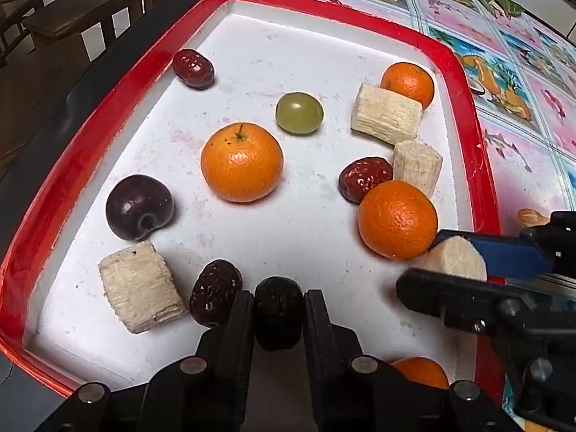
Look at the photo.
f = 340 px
1. Measure the width of the orange @ [240, 161] from the image. Tell me briefly.
I'd say 0.036 m.
2. In this picture, how far from the camera is the orange @ [240, 161]? Tell me briefly.
Around 0.139 m.
